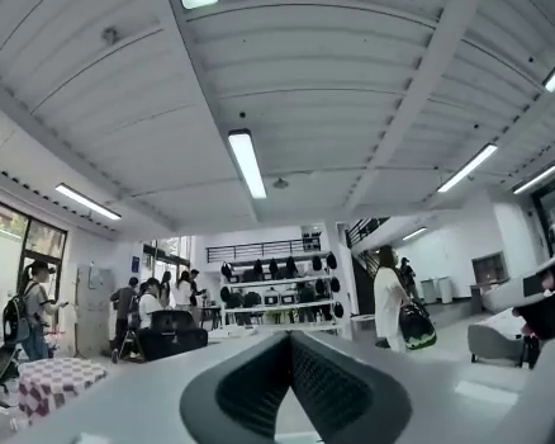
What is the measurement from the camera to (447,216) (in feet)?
13.783

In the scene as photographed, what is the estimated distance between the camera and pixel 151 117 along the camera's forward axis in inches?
63.98

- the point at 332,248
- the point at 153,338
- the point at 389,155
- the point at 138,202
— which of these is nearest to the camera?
the point at 153,338

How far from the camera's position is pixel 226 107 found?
169.6cm

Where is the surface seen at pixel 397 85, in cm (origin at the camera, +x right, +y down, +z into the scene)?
(114.2, -137.2, 147.2)

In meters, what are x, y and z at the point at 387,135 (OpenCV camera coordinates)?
(1.327, -1.097, 2.050)

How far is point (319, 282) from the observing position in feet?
9.821

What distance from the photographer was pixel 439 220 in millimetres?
4505

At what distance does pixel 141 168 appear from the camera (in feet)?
7.412

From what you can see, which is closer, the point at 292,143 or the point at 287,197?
the point at 292,143

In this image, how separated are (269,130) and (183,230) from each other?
3.017 metres

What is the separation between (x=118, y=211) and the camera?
9.822 ft

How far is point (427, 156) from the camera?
97.31 inches

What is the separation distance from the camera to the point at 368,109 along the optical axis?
1.774 meters

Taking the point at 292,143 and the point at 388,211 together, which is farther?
the point at 388,211

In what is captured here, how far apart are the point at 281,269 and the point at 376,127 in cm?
254.8

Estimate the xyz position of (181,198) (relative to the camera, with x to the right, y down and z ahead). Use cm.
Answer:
(-163.8, -41.7, 311.7)

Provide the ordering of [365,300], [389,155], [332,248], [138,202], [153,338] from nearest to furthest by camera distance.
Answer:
[153,338] < [389,155] < [138,202] < [332,248] < [365,300]

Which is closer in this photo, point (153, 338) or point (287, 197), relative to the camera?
point (153, 338)

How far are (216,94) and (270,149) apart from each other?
929 millimetres

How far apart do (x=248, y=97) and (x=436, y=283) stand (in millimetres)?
6322

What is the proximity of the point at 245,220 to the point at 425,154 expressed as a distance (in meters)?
3.525

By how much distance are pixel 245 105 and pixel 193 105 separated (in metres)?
0.490
